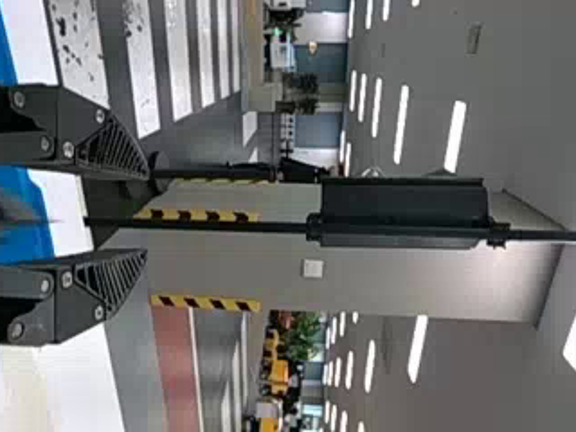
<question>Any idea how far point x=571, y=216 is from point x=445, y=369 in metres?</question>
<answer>2.43 metres</answer>
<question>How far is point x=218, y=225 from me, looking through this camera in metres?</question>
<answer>1.70 metres</answer>
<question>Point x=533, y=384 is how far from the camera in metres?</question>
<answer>2.70 metres</answer>
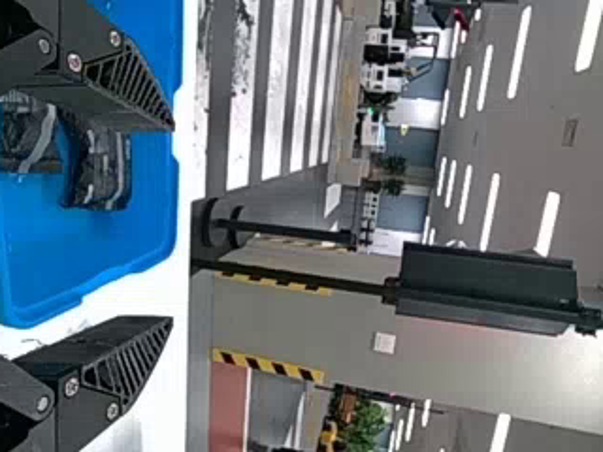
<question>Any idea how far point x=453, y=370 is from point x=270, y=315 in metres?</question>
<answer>1.21 metres</answer>
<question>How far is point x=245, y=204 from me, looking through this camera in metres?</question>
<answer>3.22 metres</answer>
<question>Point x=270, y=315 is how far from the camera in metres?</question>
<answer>2.71 metres</answer>
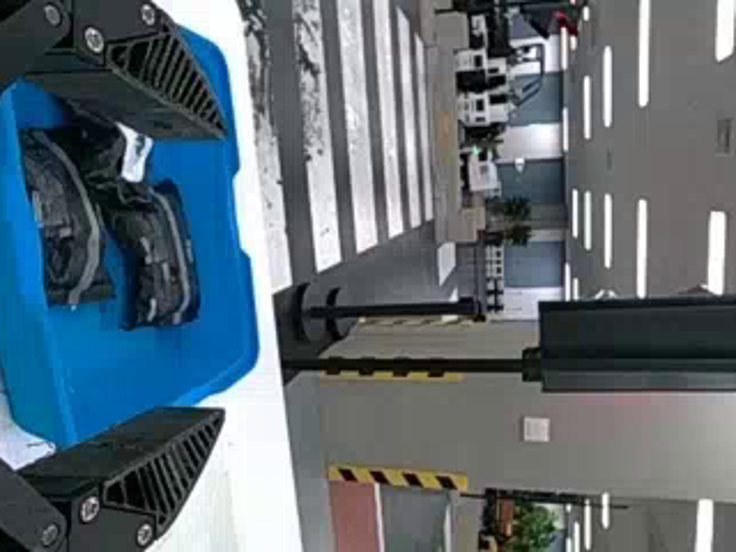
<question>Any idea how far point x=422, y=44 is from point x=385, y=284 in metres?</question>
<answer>3.59 metres</answer>
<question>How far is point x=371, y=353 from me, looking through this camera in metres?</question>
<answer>2.80 metres</answer>
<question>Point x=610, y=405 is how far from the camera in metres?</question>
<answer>2.36 metres</answer>
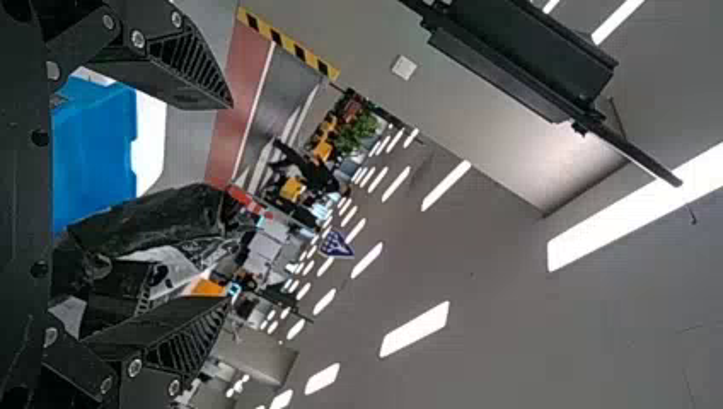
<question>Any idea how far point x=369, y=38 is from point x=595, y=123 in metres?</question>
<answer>1.44 metres</answer>
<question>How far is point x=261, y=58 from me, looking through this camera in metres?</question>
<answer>3.53 metres</answer>
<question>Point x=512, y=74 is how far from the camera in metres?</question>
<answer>1.50 metres</answer>
